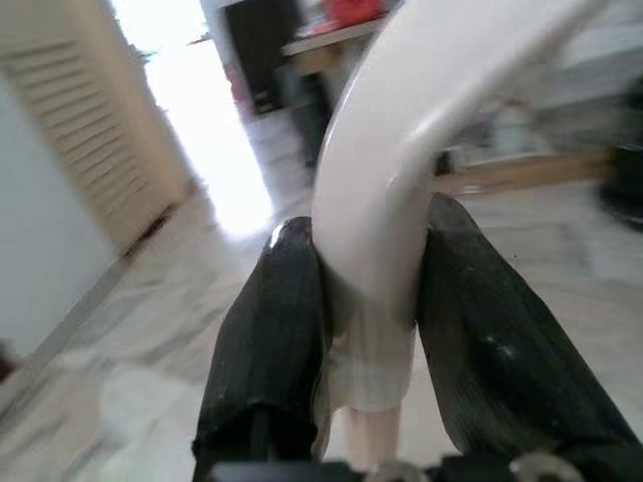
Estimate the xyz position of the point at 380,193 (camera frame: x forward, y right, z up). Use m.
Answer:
(0.063, 0.009, 0.006)

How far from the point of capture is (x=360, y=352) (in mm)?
85

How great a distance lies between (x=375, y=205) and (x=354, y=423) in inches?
2.88

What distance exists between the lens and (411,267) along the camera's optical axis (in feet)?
0.24

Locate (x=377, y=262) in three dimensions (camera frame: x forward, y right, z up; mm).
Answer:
(68, 9, -5)

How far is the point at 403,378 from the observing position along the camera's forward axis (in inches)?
4.05

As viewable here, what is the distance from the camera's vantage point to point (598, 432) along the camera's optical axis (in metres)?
0.07

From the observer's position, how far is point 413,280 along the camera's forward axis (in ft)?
0.25

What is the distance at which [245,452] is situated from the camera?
8.2 cm

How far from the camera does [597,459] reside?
0.220ft

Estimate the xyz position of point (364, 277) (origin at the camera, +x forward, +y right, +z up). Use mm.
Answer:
(71, 7, -8)

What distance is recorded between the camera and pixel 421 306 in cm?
7.9

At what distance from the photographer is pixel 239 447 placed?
0.273ft
